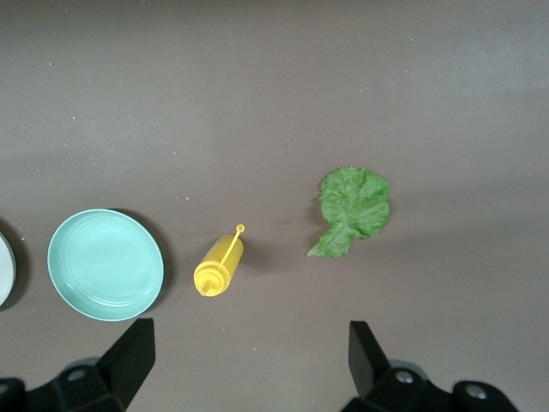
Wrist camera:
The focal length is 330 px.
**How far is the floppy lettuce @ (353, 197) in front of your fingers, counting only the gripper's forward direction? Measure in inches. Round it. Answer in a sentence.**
The approach-axis offset between the TCP and the floppy lettuce @ (353, 197) is 15 inches.

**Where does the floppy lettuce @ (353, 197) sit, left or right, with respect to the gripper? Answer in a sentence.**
Horizontally, the floppy lettuce @ (353, 197) is offset from the gripper to the right.

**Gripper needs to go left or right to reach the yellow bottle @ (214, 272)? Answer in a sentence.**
Relative to the gripper, the yellow bottle @ (214, 272) is on the left.

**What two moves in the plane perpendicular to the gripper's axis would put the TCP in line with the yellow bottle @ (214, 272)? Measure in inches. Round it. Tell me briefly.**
Shift 3 inches to the left and 2 inches down.

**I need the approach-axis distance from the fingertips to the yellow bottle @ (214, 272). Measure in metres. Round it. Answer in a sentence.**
Counting only the direction the gripper points, the yellow bottle @ (214, 272) is ahead of the jaw tips by 0.25 metres.

